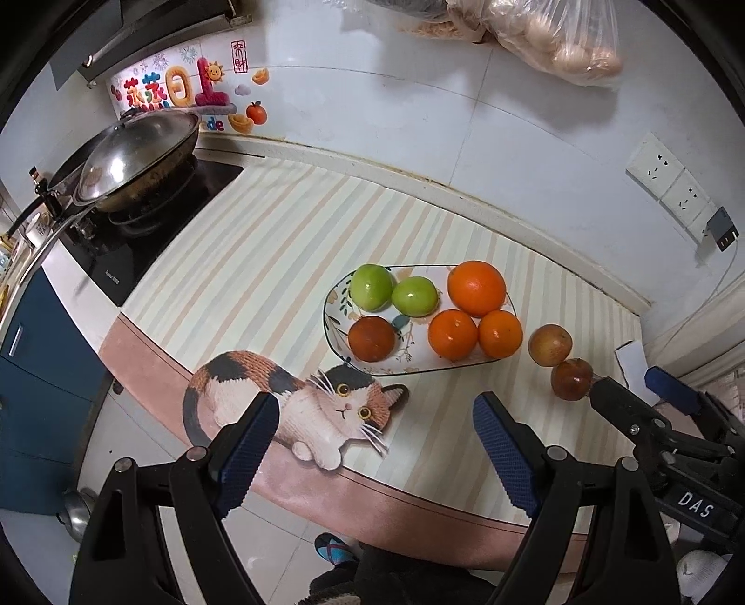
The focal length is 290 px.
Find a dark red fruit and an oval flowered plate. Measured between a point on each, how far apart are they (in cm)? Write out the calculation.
Dark red fruit: pixel (372, 338), depth ~ 32.8 cm
Oval flowered plate: pixel (387, 366), depth ~ 35.7 cm
Offset across the image ~ 4.1 cm
Depth offset = 35.7 - 32.8 = 2.9 cm
Distance = sqrt(offset across the image**2 + depth offset**2) = sqrt(4.1**2 + 2.9**2) = 5.0 cm
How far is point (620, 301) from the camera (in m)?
0.48
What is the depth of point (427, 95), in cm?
35.2
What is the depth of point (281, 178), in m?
0.53
